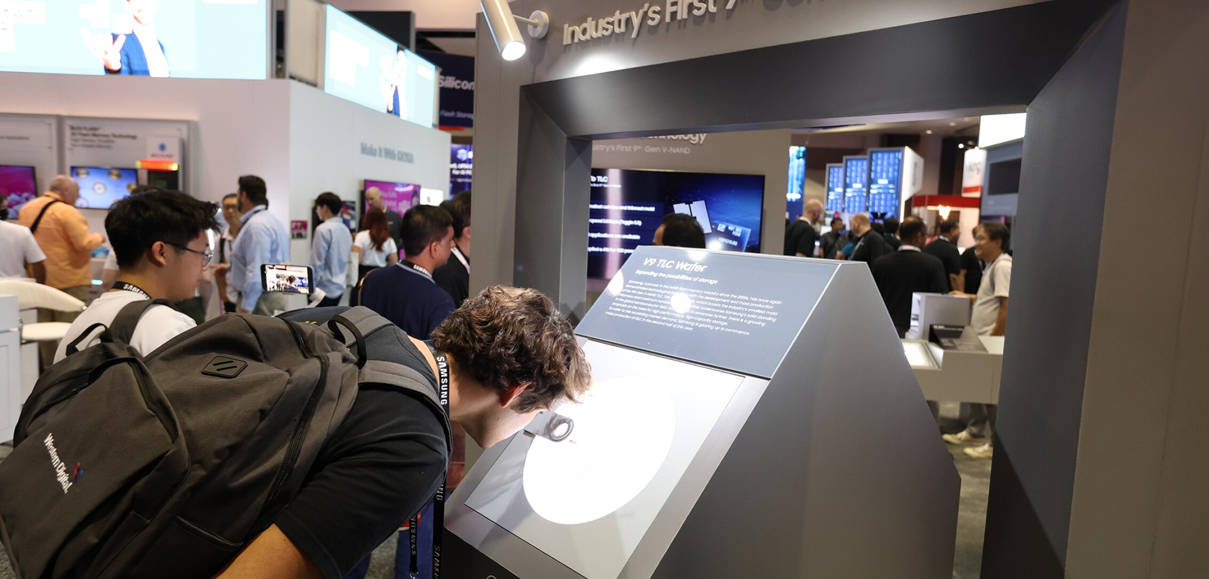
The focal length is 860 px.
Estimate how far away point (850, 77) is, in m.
2.385
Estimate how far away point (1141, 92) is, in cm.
196.1
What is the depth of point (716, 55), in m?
2.590
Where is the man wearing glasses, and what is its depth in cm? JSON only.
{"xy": [150, 266], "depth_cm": 242.3}
